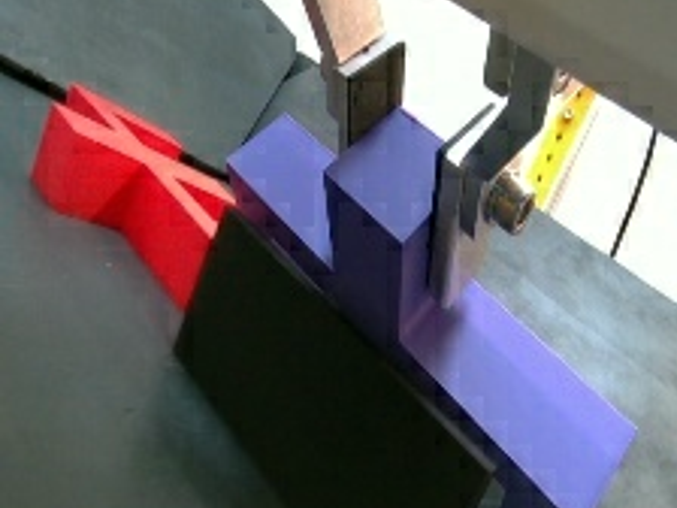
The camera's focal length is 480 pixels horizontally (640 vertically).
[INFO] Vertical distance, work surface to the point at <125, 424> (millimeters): 0
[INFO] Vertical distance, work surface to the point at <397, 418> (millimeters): 40
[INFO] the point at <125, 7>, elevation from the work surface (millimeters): 72
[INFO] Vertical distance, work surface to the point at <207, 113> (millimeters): 41
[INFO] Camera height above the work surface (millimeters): 81
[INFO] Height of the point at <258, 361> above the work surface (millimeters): 22
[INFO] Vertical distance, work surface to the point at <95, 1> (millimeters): 63
